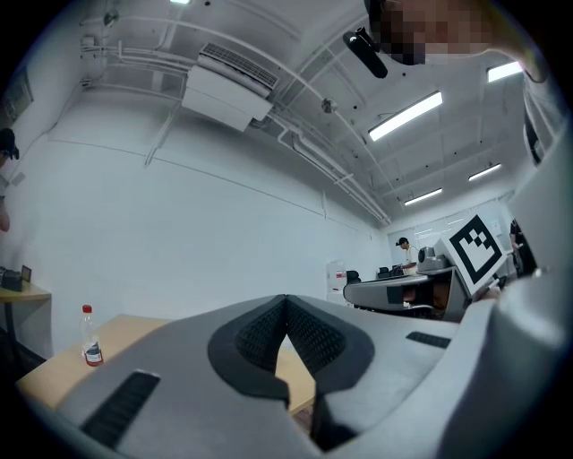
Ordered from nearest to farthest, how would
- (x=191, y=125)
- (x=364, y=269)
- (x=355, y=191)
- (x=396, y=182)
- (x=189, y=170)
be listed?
(x=189, y=170), (x=191, y=125), (x=355, y=191), (x=364, y=269), (x=396, y=182)

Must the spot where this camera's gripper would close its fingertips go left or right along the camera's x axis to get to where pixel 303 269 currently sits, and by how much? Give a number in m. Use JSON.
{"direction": "right", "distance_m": 0.225}

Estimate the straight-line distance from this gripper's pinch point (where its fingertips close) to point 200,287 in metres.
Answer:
1.242

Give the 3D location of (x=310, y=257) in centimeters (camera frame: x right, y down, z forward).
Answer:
(35.6, 41.3, 193.2)

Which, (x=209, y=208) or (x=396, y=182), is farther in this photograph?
(x=396, y=182)

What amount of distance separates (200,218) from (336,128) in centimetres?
290.1

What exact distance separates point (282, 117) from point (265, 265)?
1.862m

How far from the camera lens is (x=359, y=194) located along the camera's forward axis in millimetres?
2838

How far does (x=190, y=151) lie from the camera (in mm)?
1218

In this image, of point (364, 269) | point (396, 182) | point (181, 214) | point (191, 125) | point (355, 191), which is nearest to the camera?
point (181, 214)

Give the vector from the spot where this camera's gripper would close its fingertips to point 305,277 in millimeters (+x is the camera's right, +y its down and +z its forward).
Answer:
(263, 601, 1665)

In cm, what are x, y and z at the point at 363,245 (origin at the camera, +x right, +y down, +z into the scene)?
(212.1, 42.6, 336.9)

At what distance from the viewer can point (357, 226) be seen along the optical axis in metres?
3.390

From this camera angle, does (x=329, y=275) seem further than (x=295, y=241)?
Yes

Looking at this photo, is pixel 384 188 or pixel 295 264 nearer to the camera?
pixel 295 264

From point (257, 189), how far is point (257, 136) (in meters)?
1.045

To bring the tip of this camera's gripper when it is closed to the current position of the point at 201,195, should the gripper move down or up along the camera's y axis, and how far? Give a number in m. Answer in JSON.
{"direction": "up", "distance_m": 0.390}

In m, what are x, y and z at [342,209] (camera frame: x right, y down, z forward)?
(1.344, -0.480, 3.055)

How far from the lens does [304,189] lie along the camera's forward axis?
2.299 m

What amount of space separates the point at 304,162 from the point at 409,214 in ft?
14.674

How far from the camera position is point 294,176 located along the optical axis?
2216 mm

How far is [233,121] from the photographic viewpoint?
137.1 cm

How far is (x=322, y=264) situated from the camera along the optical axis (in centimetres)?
206.9

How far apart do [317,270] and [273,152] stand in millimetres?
2005

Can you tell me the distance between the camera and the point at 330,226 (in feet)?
8.239

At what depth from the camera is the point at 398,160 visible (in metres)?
2.891

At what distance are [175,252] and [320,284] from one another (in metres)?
1.874
